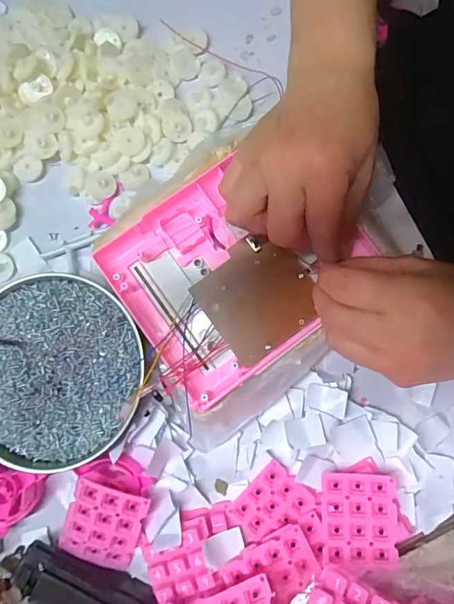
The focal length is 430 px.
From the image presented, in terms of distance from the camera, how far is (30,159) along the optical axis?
35.1cm

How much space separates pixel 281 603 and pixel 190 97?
376 mm

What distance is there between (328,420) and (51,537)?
0.716ft

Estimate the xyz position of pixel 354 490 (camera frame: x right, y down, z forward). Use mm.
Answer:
(89, 130, 296)

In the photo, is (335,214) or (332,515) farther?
(332,515)

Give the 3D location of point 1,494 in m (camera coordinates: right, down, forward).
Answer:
(-0.158, 0.135, 0.325)

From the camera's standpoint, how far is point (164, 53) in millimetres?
347

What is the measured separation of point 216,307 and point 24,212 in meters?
0.183

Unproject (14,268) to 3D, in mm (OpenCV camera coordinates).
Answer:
(-166, -27, 352)

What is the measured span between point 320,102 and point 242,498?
0.272m

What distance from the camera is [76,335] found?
1.052 ft

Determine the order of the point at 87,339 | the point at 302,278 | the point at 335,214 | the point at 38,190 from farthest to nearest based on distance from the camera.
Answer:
the point at 38,190, the point at 87,339, the point at 302,278, the point at 335,214

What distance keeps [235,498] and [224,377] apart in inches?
3.74

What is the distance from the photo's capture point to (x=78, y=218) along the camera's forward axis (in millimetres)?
353

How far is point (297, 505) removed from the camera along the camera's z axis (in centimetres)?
31.0

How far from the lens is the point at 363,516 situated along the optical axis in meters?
0.294

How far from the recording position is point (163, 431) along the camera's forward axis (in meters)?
0.322

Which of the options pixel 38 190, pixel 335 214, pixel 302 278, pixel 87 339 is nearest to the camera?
pixel 335 214

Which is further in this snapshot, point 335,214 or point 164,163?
point 164,163

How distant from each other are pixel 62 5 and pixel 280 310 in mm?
327

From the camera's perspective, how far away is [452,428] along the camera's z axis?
12.06 inches

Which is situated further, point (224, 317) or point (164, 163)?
point (164, 163)

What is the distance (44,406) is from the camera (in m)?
0.321
